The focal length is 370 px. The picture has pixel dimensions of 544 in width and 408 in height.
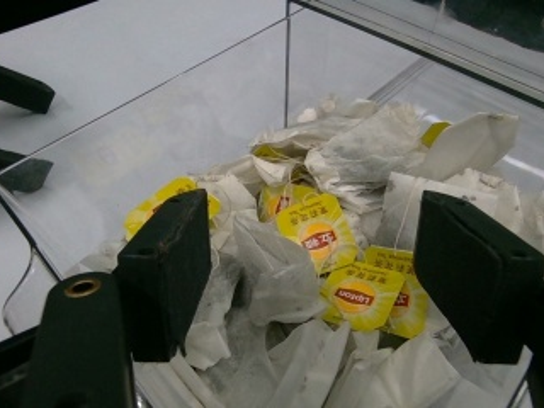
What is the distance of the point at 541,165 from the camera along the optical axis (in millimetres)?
246

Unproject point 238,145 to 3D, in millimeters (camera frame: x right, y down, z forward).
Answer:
(-18, -32, 201)

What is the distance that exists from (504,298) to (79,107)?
32.4cm

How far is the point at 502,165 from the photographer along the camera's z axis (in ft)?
0.82

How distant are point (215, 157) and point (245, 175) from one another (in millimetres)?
28

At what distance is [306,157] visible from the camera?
0.557 feet

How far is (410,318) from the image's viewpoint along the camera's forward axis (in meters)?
0.14

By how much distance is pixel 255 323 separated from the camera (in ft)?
0.38

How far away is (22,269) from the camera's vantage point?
8.12 inches

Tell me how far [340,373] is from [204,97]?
0.398 ft

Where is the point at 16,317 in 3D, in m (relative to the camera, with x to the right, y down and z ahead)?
(-0.065, 0.029, 0.095)

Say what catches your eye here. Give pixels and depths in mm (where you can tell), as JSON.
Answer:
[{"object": "clear box", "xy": [179, 109]}, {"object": "tea bags", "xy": [364, 153], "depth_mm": 166}]

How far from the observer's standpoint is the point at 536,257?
65 millimetres

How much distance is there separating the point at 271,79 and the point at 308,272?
0.12 meters

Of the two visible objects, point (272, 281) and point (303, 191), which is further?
point (303, 191)

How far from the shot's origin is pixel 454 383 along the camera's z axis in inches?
4.63

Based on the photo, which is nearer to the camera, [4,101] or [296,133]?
[296,133]

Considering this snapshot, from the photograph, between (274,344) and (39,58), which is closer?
(274,344)
